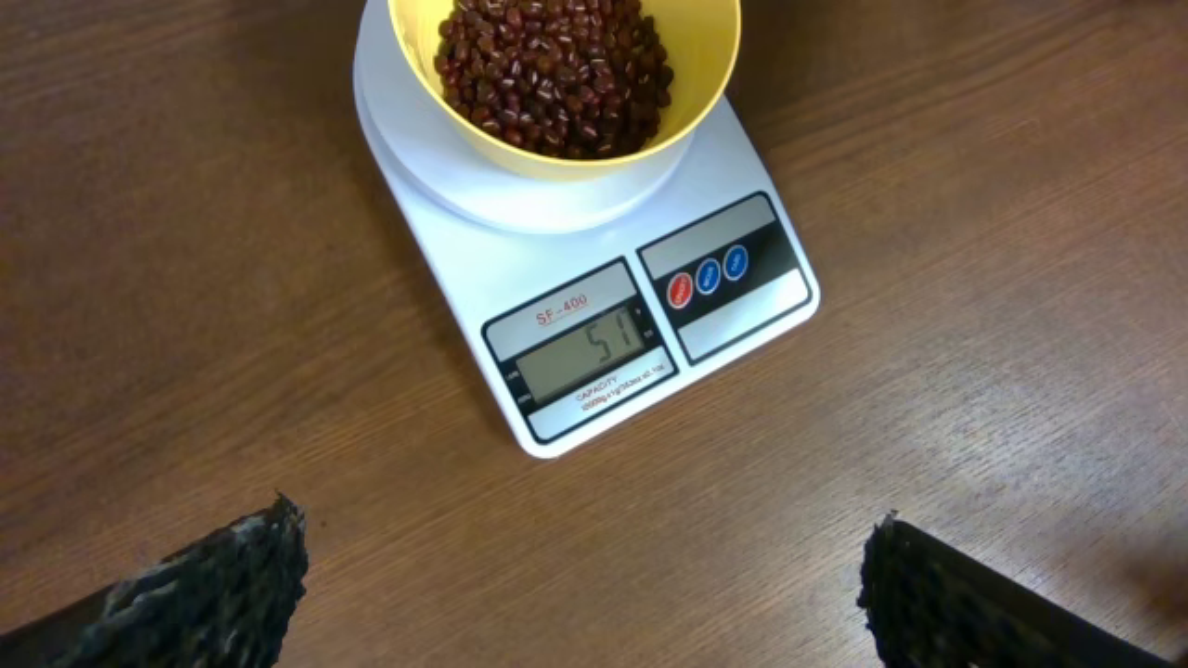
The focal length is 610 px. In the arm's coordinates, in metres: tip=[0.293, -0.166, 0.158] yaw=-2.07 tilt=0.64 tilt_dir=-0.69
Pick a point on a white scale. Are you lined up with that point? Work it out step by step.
White scale: pixel (624, 277)
Where the gripper would land if lowered vertically: (537, 478)
Error right in the picture ≈ 0.034 m
Error up in the picture ≈ 0.084 m
Picture right, in the arm's axes = (cos(yaw), sin(yaw)) = (cos(-2.07), sin(-2.07)) = (-0.479, -0.878)
Picture up, in the arm's axes = (-sin(yaw), cos(yaw)) = (0.878, -0.479)
Move = error right × picture right + error up × picture up = 0.034 × (-0.479, -0.878) + 0.084 × (0.878, -0.479) = (0.057, -0.070) m
New position = tip + move = (0.293, -0.166) + (0.057, -0.070) = (0.350, -0.236) m
Length of the move = √(0.057² + (-0.070)²) = 0.090 m
Lined up (within 0.02 m)? 0.090 ≥ 0.02, so no
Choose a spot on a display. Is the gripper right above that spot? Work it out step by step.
Display: pixel (563, 362)
Where the gripper would land if lowered vertically: (537, 478)
Error right in the picture ≈ 0.009 m
Error up in the picture ≈ 0.048 m
Picture right, in the arm's axes = (cos(yaw), sin(yaw)) = (cos(-2.07), sin(-2.07)) = (-0.479, -0.878)
Picture up, in the arm's axes = (-sin(yaw), cos(yaw)) = (0.878, -0.479)
Move = error right × picture right + error up × picture up = 0.009 × (-0.479, -0.878) + 0.048 × (0.878, -0.479) = (0.038, -0.031) m
New position = tip + move = (0.293, -0.166) + (0.038, -0.031) = (0.331, -0.197) m
Length of the move = √(0.038² + (-0.031)²) = 0.049 m
Lined up (within 0.02 m)? 0.049 ≥ 0.02, so no
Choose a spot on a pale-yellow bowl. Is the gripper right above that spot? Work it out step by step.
Pale-yellow bowl: pixel (695, 52)
Where the gripper would land if lowered vertically: (537, 478)
Error right in the picture ≈ 0.055 m
Error up in the picture ≈ 0.165 m
Picture right, in the arm's axes = (cos(yaw), sin(yaw)) = (cos(-2.07), sin(-2.07)) = (-0.479, -0.878)
Picture up, in the arm's axes = (-sin(yaw), cos(yaw)) = (0.878, -0.479)
Move = error right × picture right + error up × picture up = 0.055 × (-0.479, -0.878) + 0.165 × (0.878, -0.479) = (0.119, -0.127) m
New position = tip + move = (0.293, -0.166) + (0.119, -0.127) = (0.412, -0.293) m
Length of the move = √(0.119² + (-0.127)²) = 0.174 m
Lined up (within 0.02 m)? 0.174 ≥ 0.02, so no
